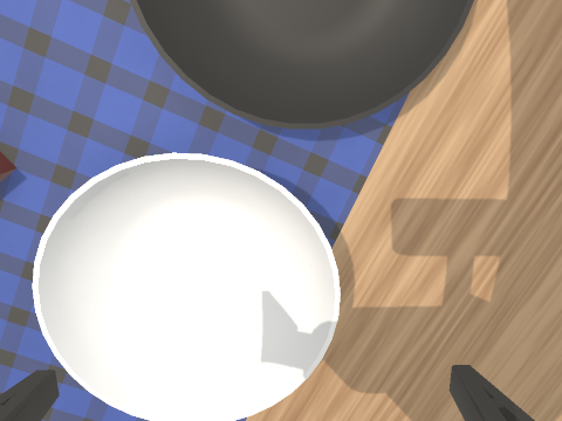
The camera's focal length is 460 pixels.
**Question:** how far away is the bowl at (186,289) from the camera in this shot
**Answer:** 29.8 centimeters

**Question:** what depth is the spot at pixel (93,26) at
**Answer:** 25.6 centimeters

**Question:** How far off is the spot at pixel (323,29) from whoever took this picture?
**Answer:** 25.3 centimeters

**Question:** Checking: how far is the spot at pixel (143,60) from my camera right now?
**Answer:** 26.1 centimeters

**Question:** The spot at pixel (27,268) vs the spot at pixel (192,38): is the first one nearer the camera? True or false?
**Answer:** false

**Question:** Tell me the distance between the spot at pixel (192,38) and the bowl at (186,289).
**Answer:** 15.3 centimeters

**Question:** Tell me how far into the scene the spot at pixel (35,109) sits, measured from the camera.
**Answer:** 26.8 centimeters

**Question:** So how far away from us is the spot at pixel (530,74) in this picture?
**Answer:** 26.6 centimeters

